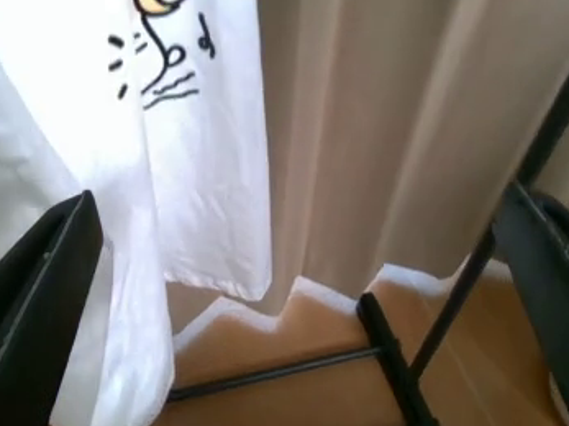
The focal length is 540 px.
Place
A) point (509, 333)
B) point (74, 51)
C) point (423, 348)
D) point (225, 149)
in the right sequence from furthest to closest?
1. point (509, 333)
2. point (423, 348)
3. point (225, 149)
4. point (74, 51)

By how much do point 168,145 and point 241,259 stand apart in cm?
18.0

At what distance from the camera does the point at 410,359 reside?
3.397ft

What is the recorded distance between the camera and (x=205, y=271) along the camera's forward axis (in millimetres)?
672

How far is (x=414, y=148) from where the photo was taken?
81.6cm

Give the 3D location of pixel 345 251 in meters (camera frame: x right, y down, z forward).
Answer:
(0.113, 0.072, 1.009)

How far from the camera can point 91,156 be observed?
0.32 meters

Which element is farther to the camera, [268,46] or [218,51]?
[268,46]

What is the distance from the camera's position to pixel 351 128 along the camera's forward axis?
809 millimetres

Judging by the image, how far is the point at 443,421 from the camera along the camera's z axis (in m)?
0.95

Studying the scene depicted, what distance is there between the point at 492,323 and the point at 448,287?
113 mm

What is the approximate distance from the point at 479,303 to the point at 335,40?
0.70 metres

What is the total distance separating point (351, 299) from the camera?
1103mm

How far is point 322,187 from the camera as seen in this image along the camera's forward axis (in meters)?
0.91

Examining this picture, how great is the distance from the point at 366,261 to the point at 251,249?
0.43 m

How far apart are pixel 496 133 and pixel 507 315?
44.6 centimetres

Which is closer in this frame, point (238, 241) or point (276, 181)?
point (238, 241)

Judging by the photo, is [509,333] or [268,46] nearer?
[268,46]

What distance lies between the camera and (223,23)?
1.435ft

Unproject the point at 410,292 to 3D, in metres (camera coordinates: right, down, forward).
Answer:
(0.268, 0.170, 1.150)

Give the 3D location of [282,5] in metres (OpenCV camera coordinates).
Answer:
(-0.002, -0.219, 0.573)

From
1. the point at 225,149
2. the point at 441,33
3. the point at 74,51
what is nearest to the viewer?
the point at 74,51

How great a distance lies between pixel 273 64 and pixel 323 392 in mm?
611
